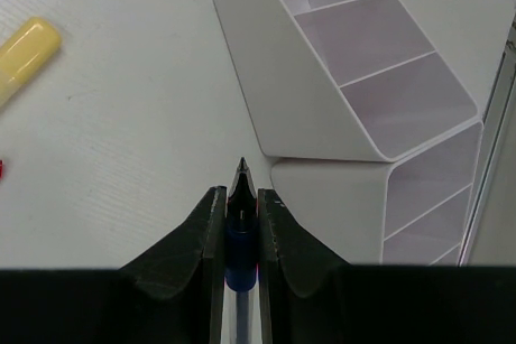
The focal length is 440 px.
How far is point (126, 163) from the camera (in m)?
0.31
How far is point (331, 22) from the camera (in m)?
0.30
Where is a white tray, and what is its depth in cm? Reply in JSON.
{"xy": [307, 11], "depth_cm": 27.6}
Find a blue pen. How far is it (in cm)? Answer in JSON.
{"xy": [240, 232], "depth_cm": 12.7}
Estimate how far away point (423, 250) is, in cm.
34.2
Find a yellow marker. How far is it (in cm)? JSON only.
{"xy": [11, 67], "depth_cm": 26.5}
